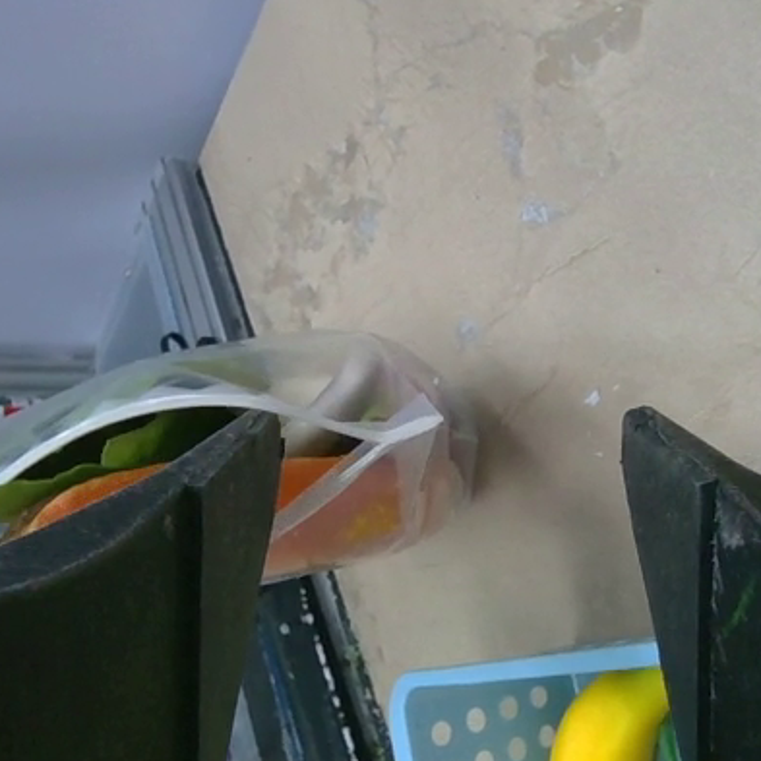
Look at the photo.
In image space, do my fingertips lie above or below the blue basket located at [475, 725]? above
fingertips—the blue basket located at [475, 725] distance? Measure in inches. 6.9 in
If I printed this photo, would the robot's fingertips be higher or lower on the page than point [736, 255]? lower
